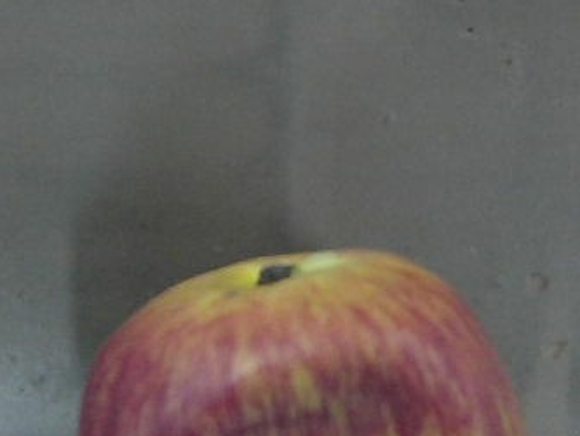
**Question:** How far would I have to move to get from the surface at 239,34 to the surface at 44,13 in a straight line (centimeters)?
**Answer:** 3.6 centimeters.

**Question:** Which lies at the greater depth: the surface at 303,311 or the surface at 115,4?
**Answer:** The surface at 115,4.

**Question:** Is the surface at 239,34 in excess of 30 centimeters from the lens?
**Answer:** No.

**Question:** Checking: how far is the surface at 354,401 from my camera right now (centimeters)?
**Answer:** 10.5 centimeters.

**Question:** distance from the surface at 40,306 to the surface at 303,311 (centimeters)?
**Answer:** 6.6 centimeters.

